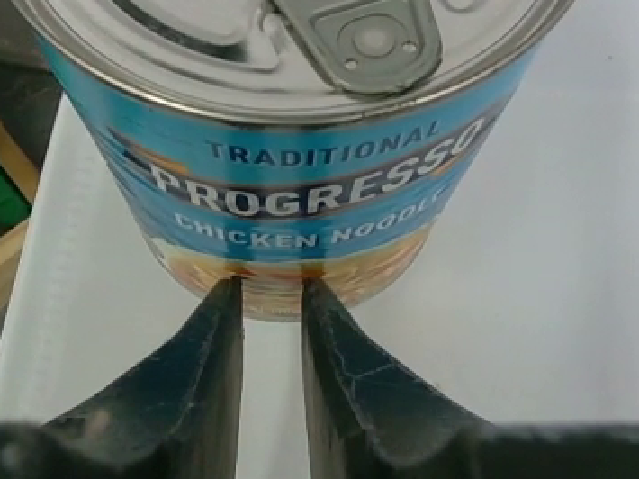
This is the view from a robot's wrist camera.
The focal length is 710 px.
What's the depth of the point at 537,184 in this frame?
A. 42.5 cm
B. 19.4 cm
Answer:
B
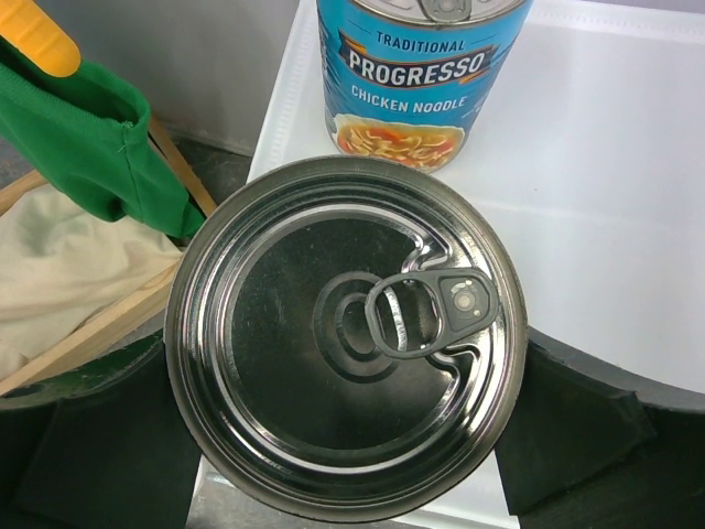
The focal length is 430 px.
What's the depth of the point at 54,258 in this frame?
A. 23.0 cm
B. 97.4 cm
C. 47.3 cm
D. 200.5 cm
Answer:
C
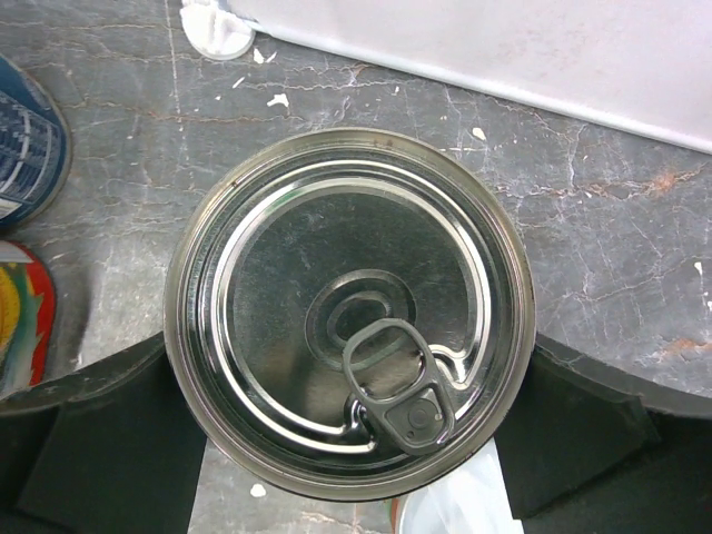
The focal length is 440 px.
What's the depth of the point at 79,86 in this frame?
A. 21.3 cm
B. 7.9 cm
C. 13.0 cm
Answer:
A
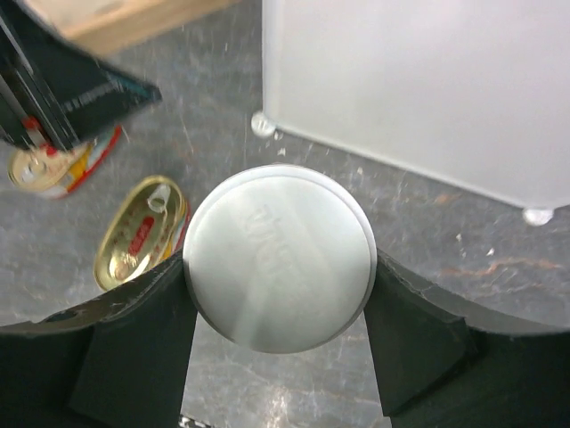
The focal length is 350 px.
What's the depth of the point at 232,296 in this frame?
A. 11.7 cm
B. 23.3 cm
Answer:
A
